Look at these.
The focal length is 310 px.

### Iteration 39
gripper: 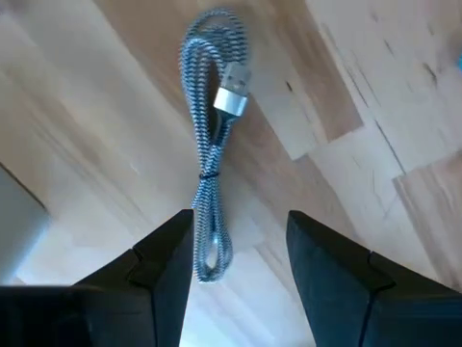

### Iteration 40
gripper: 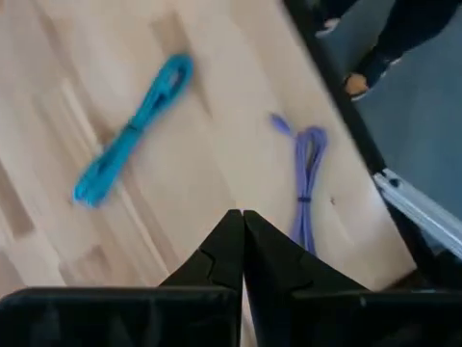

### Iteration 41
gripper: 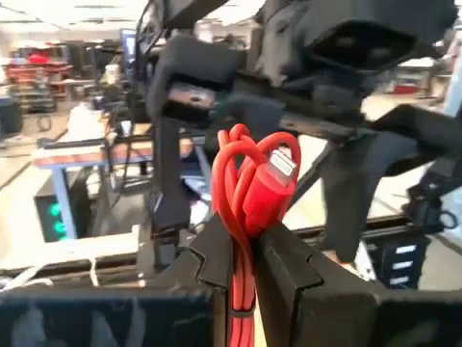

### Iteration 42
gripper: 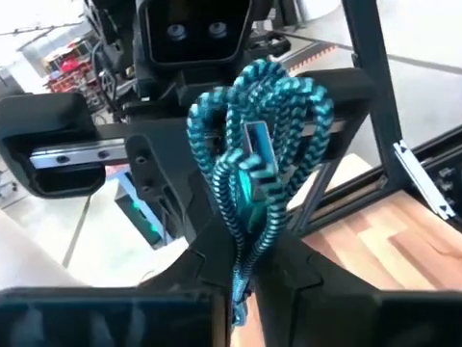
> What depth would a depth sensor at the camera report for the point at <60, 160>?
151 mm
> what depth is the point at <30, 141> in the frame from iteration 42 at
139 mm
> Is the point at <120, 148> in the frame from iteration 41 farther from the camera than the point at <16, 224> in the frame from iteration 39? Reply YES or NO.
YES
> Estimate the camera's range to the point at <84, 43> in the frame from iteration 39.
169 mm
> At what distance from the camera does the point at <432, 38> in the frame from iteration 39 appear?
153 mm
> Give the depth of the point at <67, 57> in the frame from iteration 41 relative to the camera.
4870 mm
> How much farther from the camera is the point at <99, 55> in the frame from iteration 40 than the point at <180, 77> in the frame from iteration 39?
124 mm
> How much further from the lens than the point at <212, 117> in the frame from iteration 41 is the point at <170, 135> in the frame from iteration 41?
328 mm
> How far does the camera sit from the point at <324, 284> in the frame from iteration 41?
61 mm
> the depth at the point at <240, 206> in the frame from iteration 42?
85 mm
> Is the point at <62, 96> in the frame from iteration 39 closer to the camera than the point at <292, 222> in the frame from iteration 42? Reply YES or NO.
YES
